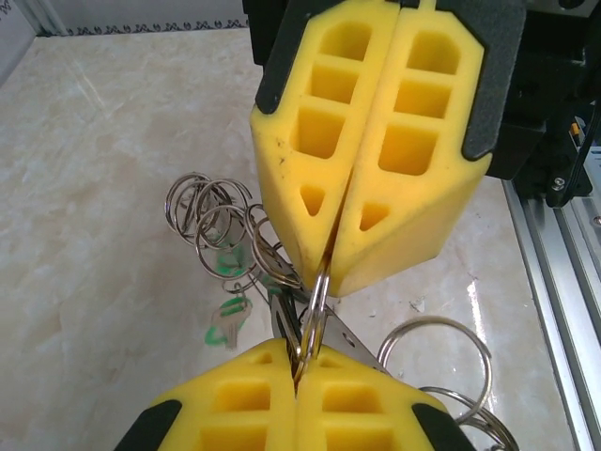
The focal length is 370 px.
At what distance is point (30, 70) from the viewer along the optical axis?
590 mm

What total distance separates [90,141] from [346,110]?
1.662 feet

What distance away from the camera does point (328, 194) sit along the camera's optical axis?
74 millimetres

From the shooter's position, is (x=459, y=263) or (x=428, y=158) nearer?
(x=428, y=158)

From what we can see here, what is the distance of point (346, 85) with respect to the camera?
3.23 inches

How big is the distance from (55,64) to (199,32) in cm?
23.9

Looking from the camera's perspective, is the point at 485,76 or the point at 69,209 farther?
the point at 69,209

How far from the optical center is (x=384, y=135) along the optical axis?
75mm

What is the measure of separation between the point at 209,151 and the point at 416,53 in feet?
1.32

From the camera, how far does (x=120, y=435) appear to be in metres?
0.30

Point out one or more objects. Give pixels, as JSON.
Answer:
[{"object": "keyring", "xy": [317, 306]}]

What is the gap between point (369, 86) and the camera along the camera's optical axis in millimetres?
78

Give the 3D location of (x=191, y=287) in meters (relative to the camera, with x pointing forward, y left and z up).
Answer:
(0.363, 0.101, -0.058)

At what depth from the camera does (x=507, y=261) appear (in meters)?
0.35

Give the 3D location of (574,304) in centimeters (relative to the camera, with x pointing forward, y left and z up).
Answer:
(32.2, -24.7, -6.7)

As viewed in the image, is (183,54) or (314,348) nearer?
(314,348)

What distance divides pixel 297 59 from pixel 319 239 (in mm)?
41

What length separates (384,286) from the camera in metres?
0.35
